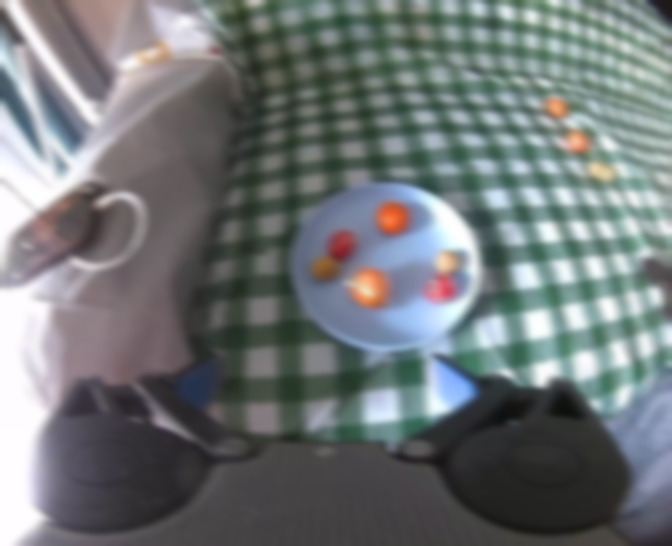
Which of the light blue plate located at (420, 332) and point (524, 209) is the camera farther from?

Point (524, 209) is further away.

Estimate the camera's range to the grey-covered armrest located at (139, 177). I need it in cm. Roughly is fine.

Somewhere near 26cm.

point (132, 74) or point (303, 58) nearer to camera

Point (132, 74), by the look of it.

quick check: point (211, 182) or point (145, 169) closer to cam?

That would be point (145, 169).

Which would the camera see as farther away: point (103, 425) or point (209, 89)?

Point (209, 89) is the farther one.

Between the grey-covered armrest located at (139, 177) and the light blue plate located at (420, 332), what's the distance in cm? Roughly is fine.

approx 32cm

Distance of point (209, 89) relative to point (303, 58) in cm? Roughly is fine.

Around 22cm, point to point.

